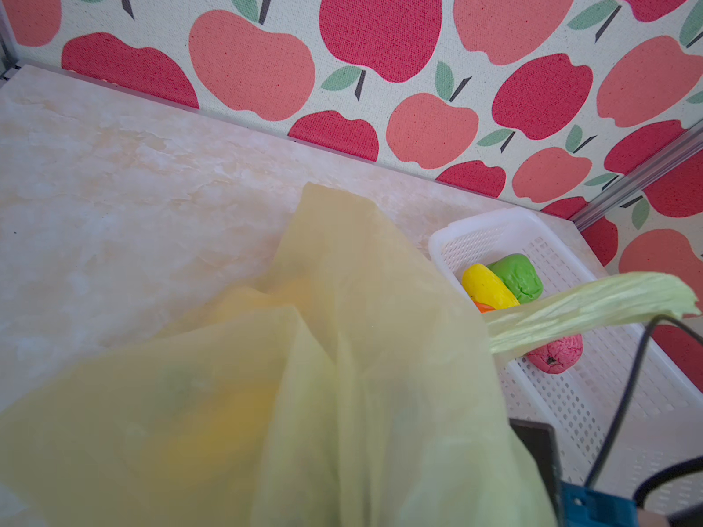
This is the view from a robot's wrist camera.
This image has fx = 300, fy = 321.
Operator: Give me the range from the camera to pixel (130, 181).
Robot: Around 13.1 in.
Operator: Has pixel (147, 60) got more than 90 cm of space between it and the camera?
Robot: No.
